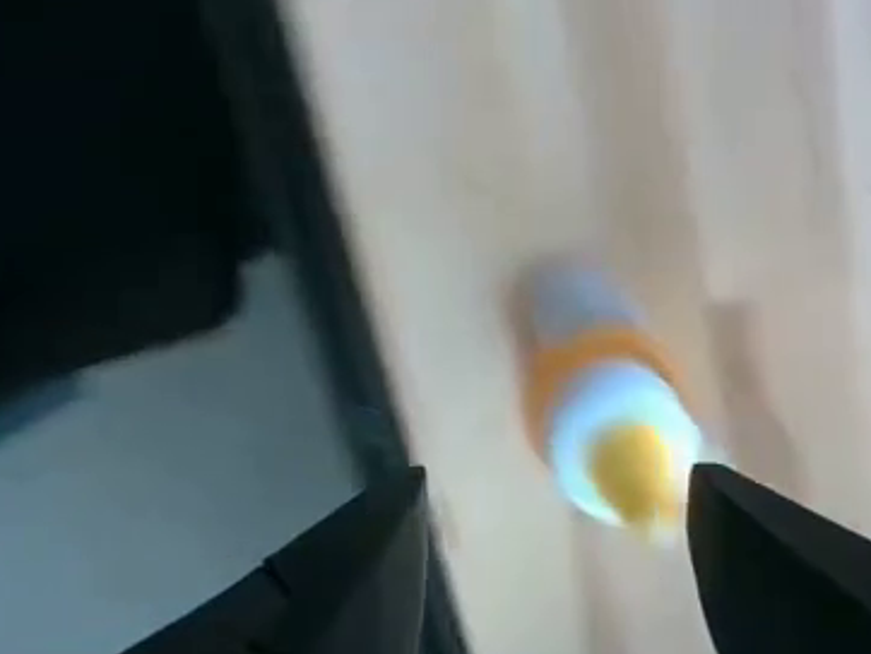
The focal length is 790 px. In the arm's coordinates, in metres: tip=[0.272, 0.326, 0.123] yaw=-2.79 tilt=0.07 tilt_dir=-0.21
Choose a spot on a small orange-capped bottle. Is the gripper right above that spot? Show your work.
Small orange-capped bottle: pixel (597, 417)
Spot straight below the gripper: (572, 414)
Offset right in the picture ≈ 0.004 m
Offset up in the picture ≈ 0.001 m
Picture right, in the arm's axes = (cos(yaw), sin(yaw)) = (cos(-2.79), sin(-2.79)) = (-0.939, -0.344)
Picture up, in the arm's axes = (-sin(yaw), cos(yaw)) = (0.344, -0.939)
Move = offset right × picture right + offset up × picture up = 0.004 × (-0.939, -0.344) + 0.001 × (0.344, -0.939) = (-0.003, -0.002) m
New position = tip + move = (0.272, 0.326) + (-0.003, -0.002) = (0.269, 0.324) m
Length of the move = √((-0.003)² + (-0.002)²) = 0.004 m
Lined up (within 0.02 m)? 0.004 < 0.02, so yes
